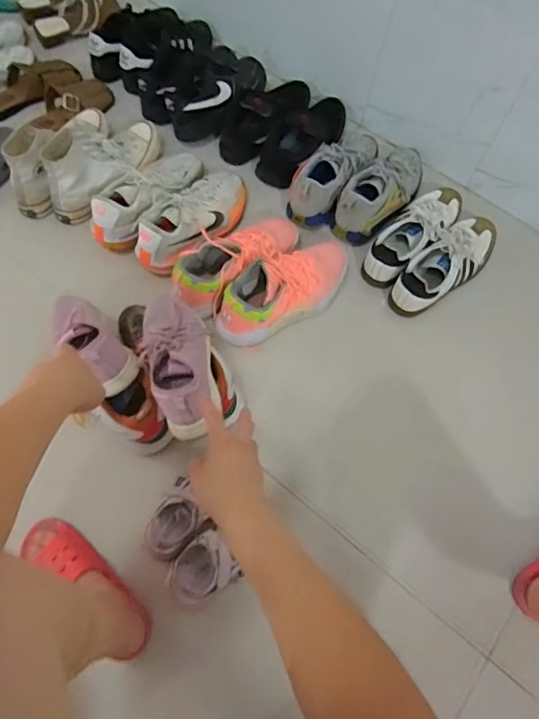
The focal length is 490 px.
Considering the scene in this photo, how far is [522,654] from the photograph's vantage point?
0.74 meters

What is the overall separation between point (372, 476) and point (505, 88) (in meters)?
0.84

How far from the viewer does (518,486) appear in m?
0.90

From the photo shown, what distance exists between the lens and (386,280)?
1004 mm

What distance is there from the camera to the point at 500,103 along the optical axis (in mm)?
1029

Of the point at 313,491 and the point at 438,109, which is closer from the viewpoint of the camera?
the point at 313,491

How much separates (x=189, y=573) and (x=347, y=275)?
682mm

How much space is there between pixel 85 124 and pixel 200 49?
414 millimetres

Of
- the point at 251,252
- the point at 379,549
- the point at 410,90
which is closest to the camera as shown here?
the point at 379,549

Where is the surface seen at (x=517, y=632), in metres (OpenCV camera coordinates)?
(0.387, 0.425, 0.761)

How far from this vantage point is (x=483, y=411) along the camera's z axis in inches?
39.11

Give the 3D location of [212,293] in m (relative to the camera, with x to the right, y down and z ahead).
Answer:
(-0.111, -0.129, 0.957)

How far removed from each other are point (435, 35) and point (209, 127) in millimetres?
547

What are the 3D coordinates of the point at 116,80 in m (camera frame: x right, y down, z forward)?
(-0.404, -0.737, 1.289)

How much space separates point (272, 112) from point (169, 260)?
1.505ft

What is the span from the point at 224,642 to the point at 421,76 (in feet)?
4.11

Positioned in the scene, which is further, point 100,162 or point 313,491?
point 100,162

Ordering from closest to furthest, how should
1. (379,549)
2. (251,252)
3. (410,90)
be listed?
(379,549)
(251,252)
(410,90)

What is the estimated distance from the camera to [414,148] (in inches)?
47.86

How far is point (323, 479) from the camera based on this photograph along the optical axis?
0.88 m

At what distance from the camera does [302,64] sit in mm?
1327

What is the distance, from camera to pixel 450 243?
3.333 ft

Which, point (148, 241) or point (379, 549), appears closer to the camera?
point (379, 549)
